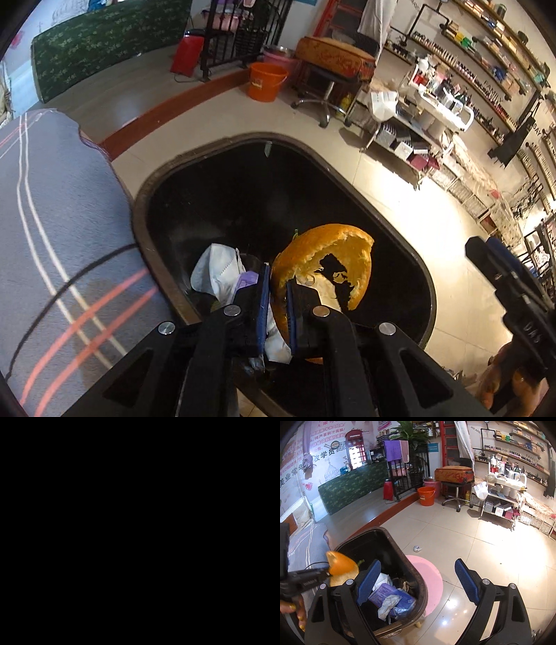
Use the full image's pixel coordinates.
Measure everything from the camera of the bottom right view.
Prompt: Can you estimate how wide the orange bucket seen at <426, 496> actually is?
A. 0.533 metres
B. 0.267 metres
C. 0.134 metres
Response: B

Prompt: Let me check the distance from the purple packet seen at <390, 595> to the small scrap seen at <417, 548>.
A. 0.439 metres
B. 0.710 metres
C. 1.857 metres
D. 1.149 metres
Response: B

